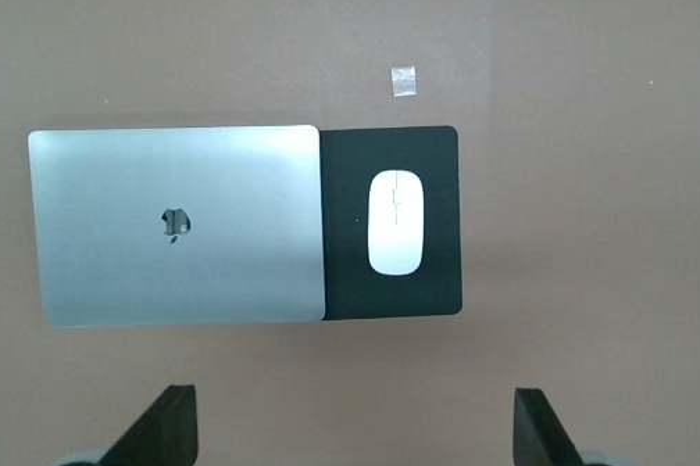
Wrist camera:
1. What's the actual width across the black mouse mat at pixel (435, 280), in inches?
5.7 inches
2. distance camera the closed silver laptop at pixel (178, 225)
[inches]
22.3 inches
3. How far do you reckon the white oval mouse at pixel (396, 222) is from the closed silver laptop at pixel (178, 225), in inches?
9.1 inches
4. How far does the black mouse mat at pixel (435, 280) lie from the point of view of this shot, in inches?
23.2 inches
